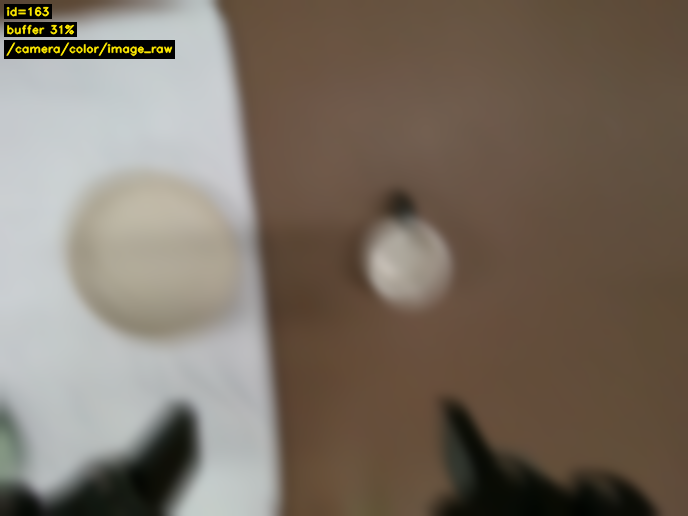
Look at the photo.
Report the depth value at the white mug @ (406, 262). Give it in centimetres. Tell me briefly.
About 56.9 centimetres from the camera.
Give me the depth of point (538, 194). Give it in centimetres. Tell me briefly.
Roughly 55.5 centimetres from the viewpoint.
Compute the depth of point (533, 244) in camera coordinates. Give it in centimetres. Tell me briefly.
About 56.8 centimetres.
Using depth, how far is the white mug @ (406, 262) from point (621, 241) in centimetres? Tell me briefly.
~29.7 centimetres
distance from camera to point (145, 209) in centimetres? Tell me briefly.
About 55.7 centimetres from the camera.
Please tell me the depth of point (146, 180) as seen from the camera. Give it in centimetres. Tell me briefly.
Estimated at 54.6 centimetres.
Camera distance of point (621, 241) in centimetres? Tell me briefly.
Depth: 56.5 centimetres.
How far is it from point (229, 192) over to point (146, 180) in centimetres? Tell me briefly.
Around 10.9 centimetres, point to point.
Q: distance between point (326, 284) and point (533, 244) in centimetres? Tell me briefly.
~29.1 centimetres
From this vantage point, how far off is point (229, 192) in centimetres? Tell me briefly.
Roughly 55.6 centimetres from the viewpoint.
